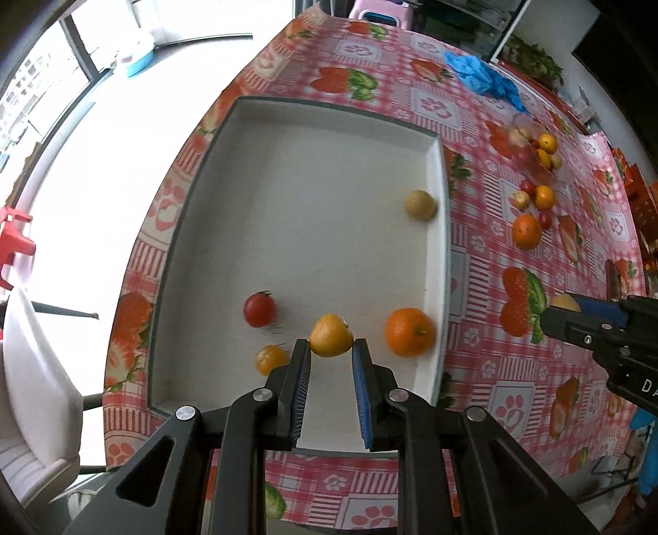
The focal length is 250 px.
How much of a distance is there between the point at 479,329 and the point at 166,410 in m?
0.284

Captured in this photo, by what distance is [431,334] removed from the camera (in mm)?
179

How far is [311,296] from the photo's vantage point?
0.201 metres

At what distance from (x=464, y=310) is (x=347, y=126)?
21.9 cm

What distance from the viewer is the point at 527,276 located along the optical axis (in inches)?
9.21

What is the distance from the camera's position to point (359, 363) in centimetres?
9.6

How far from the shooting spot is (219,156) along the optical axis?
0.203 metres

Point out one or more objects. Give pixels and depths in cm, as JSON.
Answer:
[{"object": "large orange", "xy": [410, 331], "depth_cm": 17.5}, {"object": "white tray", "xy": [313, 173], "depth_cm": 22.5}, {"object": "tan round fruit", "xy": [420, 205], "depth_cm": 20.8}, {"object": "small orange fruit", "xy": [270, 359], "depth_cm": 17.0}, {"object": "cherry tomato", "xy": [259, 309], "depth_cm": 17.5}, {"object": "small yellow-orange fruit", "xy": [331, 340], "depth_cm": 11.5}]

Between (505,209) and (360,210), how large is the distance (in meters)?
0.191

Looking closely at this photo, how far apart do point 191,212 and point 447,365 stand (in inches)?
10.18

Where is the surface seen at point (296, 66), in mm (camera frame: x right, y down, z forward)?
(-51, -312, 268)

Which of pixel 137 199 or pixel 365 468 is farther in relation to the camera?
pixel 137 199

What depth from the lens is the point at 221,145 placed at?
7.86 inches

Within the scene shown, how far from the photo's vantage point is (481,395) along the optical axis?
201mm

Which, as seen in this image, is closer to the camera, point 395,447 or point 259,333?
point 395,447

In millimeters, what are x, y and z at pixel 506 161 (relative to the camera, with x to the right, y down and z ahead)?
(251, -171, 271)

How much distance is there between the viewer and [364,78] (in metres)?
0.274

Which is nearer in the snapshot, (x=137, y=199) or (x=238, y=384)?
(x=238, y=384)
